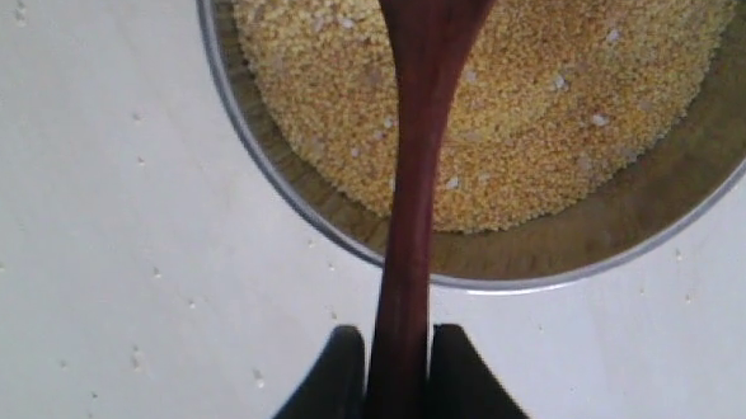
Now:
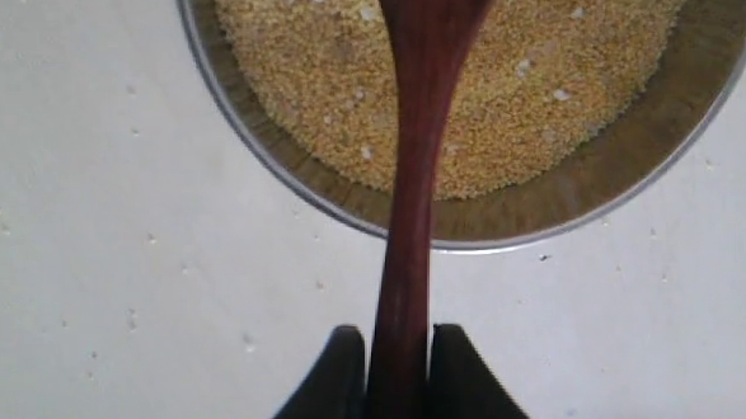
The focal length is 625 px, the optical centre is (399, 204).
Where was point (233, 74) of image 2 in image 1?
[255, 105]
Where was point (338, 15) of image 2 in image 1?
[368, 41]
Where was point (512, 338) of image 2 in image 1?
[533, 365]
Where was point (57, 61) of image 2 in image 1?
[56, 87]
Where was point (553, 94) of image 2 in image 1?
[590, 119]
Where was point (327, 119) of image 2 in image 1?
[354, 152]
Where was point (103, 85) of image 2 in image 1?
[105, 112]
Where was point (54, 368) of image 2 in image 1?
[52, 412]
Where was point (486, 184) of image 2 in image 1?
[518, 215]
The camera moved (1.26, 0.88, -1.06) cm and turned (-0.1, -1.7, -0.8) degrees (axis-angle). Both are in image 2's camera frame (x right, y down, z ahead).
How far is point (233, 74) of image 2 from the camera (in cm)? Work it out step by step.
Same point in image 1: (255, 105)
Lens distortion: small
Without the rotation = (255, 105) rotated by (0.1, 1.7, 0.8) degrees = (276, 103)
Parallax in x = 276 − 233 = 43 px
Pixels from centre = 276 − 399 = -123 px
Depth = (focal length × move right − pixels from centre × move ahead) ÷ parallax = (625 × 1.26 − (-123) × (-1.06)) ÷ 43 = (787.5 − 130.38) ÷ 43 = 657.12 ÷ 43 = 15.3 cm
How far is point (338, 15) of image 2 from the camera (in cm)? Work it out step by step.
Same point in image 1: (368, 41)
Lens distortion: small
Without the rotation = (368, 41) rotated by (0.1, 1.7, 0.8) degrees = (389, 40)
Parallax in x = 389 − 338 = 51 px
Pixels from centre = 389 − 399 = -10 px
Depth = (focal length × move right − pixels from centre × move ahead) ÷ parallax = (625 × 1.26 − (-10) × (-1.06)) ÷ 51 = (787.5 − 10.6) ÷ 51 = 776.9 ÷ 51 = 15.2 cm
